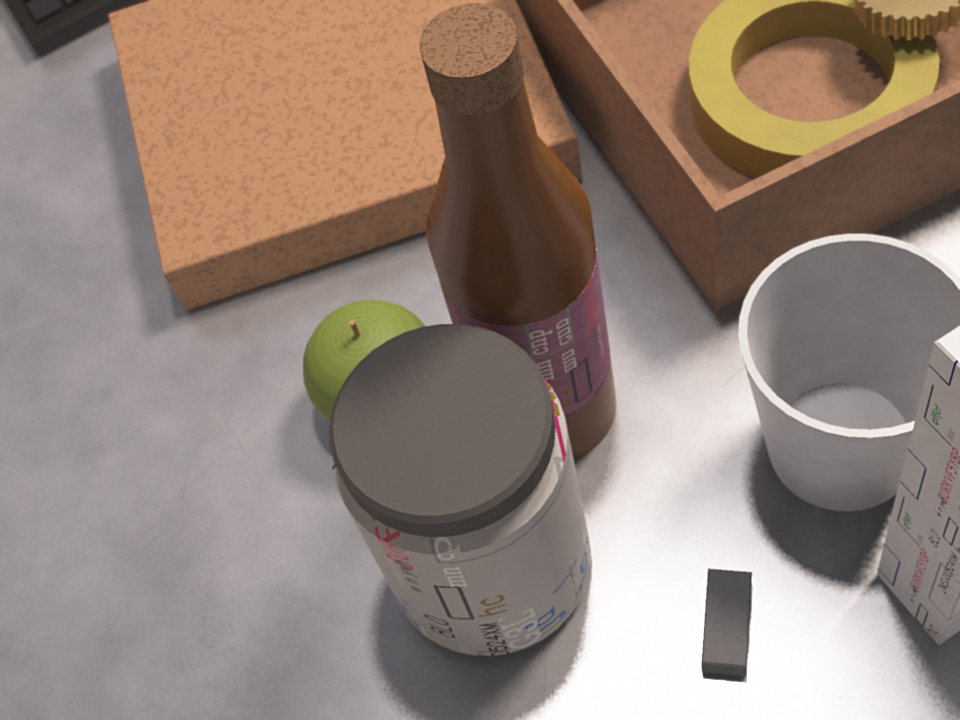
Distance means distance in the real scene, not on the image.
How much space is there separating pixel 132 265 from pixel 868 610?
385 mm

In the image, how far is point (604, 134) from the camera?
0.670m

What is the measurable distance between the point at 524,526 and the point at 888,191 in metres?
0.256

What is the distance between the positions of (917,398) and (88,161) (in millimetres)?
435

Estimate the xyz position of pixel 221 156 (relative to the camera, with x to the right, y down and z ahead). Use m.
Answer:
(-0.126, -0.099, 0.678)

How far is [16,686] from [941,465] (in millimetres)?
385

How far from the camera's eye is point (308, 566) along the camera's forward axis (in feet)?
1.955

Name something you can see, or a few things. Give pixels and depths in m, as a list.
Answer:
- cup [844, 361]: 0.586 m
- block [726, 622]: 0.544 m

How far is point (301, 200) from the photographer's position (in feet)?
2.154

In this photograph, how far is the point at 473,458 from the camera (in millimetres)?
464

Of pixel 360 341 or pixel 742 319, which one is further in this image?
pixel 360 341

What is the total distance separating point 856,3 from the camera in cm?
66.2

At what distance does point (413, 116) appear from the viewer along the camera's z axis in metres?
0.673

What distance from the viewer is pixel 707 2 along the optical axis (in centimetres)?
72.2

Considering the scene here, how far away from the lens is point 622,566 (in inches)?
22.63

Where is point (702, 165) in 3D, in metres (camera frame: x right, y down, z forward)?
(0.107, -0.093, 0.669)

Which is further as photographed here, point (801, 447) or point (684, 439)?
point (684, 439)

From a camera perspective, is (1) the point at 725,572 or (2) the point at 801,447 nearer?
(2) the point at 801,447
